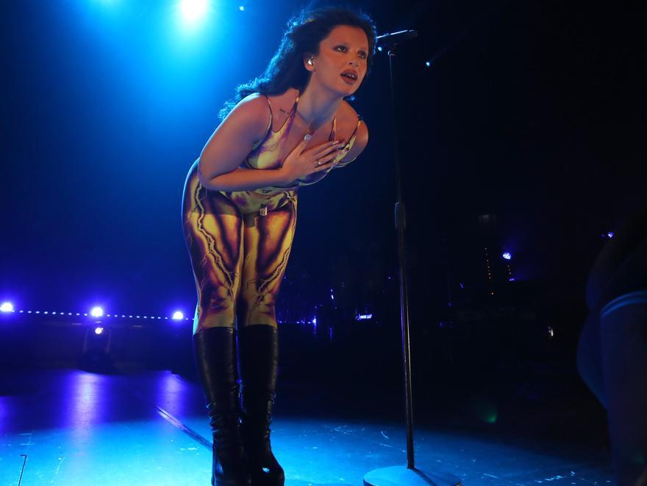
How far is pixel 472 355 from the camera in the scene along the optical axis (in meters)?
5.13

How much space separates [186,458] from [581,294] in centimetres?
576

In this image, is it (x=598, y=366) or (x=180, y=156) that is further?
(x=180, y=156)

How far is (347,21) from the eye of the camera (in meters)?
1.24

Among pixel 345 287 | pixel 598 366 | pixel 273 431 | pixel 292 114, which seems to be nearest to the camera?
pixel 598 366

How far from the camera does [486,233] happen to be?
6.37m

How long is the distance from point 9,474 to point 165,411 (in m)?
1.28

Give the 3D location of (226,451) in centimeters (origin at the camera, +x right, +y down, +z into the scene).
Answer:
(-27, 58, 109)

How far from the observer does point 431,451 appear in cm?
173

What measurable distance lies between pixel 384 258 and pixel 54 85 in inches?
199

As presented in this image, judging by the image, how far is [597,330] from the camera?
1.59ft

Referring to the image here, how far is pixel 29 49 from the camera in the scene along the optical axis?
3.99m

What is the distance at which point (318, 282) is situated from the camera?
7.00m

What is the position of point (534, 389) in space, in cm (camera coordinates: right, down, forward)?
(219, 152, 407)

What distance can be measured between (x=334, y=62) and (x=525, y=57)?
11.3 feet

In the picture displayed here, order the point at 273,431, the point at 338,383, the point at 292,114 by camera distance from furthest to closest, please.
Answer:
the point at 338,383 > the point at 273,431 > the point at 292,114

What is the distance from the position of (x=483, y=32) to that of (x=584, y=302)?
3.91 m

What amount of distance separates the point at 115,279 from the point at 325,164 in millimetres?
6547

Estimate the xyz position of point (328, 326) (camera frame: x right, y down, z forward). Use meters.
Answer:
(0.08, 1.33, 6.25)

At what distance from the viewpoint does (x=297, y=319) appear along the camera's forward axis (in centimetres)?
718

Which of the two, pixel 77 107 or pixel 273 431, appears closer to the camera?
pixel 273 431

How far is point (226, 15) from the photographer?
395 centimetres
